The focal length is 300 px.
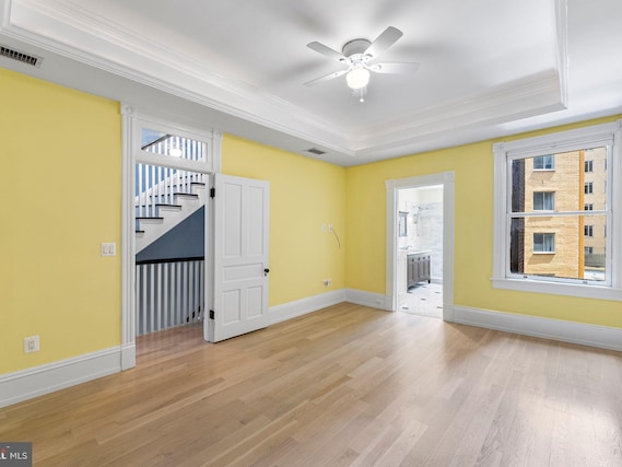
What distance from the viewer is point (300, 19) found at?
2.40 m

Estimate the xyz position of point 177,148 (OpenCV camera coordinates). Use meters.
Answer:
(-1.83, -1.17, 4.03)

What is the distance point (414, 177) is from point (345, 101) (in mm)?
1933

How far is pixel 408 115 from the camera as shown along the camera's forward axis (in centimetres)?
435

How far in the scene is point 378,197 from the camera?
5577 millimetres

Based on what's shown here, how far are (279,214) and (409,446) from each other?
3.49 m

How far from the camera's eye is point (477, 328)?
4359 millimetres

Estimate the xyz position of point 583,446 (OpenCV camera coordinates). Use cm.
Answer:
(179, 140, 198)

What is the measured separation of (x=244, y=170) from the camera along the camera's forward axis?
14.0 feet

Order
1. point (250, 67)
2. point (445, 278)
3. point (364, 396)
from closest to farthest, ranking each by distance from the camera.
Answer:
point (364, 396), point (250, 67), point (445, 278)

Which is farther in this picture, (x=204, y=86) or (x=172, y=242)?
(x=172, y=242)

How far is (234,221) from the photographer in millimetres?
4026

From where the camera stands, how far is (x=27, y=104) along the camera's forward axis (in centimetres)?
251

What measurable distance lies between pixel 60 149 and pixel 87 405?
2.25m

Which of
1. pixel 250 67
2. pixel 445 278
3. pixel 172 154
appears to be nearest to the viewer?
pixel 250 67

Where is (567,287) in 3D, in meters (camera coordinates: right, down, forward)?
(3.25, 0.68, 3.81)

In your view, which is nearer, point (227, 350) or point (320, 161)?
point (227, 350)

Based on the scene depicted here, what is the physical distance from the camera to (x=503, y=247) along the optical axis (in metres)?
4.27

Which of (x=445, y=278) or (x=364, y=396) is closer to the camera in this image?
(x=364, y=396)

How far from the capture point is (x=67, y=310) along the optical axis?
2726 mm

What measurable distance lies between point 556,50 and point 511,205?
7.51ft

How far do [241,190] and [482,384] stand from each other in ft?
11.5

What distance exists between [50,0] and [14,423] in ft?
10.3
